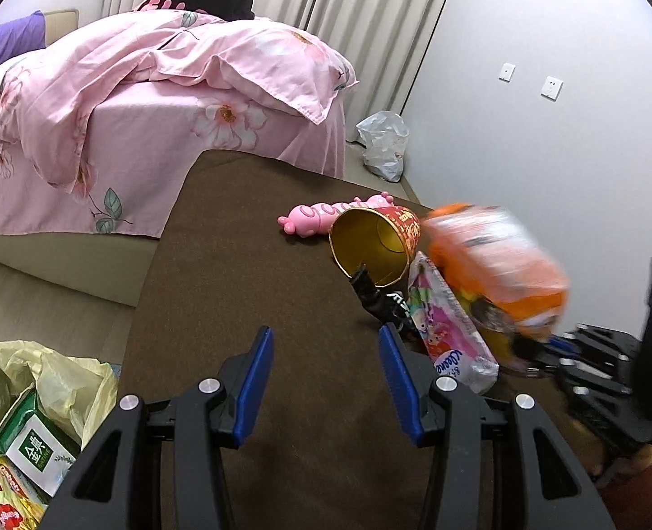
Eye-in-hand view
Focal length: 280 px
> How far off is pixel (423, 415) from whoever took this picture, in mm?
About 64 mm from the camera.
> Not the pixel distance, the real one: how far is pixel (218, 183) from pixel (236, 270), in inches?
I'd say 4.7 in.
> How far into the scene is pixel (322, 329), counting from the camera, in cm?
Roughly 19.5 cm.
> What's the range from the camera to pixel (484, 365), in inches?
Depth: 5.6 in.
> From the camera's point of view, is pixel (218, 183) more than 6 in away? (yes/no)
yes
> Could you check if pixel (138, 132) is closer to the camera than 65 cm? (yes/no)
yes
